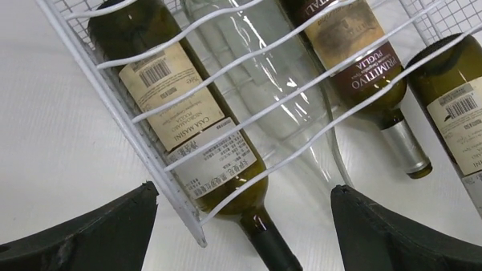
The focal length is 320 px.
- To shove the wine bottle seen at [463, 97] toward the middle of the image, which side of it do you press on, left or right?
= right
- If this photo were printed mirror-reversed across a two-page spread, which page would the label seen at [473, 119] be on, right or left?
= left
